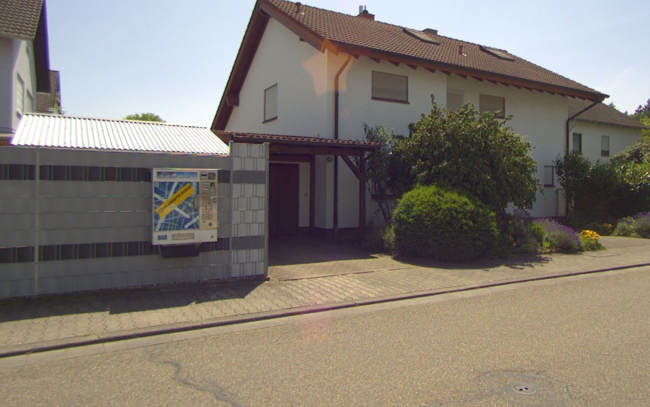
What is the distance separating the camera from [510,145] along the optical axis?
35.3 feet

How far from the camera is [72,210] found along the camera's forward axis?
6.09 meters

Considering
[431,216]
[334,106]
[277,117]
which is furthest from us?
[277,117]

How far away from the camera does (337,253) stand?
32.4ft

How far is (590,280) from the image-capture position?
7267 millimetres

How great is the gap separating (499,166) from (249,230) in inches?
254

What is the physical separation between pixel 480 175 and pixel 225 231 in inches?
231

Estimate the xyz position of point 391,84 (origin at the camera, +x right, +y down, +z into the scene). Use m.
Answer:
(2.19, -3.74, 14.48)

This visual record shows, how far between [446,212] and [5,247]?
7231 mm

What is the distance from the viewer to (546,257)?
943 cm

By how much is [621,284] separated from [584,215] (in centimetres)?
1175

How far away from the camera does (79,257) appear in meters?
6.16

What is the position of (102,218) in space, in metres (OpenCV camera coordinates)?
(-3.02, 0.19, 6.23)

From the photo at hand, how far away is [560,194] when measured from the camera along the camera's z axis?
64.7ft

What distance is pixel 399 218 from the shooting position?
9.81 metres

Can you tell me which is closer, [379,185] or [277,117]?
[379,185]

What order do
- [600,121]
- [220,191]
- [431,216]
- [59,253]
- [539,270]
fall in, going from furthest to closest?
1. [600,121]
2. [431,216]
3. [539,270]
4. [220,191]
5. [59,253]

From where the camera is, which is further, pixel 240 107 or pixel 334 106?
pixel 240 107

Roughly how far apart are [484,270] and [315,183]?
22.5 feet

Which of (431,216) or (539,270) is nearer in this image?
(539,270)

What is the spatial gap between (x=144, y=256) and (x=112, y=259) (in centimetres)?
40

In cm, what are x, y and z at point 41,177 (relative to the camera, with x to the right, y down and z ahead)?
(-362, -33, 585)

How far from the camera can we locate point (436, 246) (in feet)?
29.8
